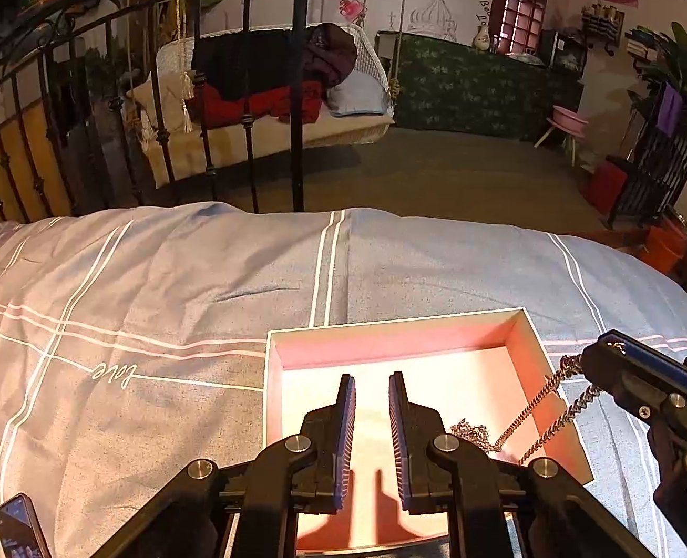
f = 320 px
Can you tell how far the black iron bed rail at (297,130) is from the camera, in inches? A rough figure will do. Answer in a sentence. The distance from the camera to the black iron bed rail at (297,130) is 30 in.
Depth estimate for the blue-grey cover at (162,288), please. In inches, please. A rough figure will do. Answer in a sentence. The blue-grey cover at (162,288) appears at a camera distance of 13 in.
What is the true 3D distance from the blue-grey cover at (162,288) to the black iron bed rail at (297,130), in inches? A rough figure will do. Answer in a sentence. Going straight from the blue-grey cover at (162,288) to the black iron bed rail at (297,130) covers 23 in.
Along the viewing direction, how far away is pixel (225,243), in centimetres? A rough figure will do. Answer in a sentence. The camera is separated from pixel (225,243) by 37 cm.
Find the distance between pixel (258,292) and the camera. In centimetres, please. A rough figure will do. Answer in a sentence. Pixel (258,292) sits 32 cm from the camera.
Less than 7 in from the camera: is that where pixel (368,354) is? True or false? false
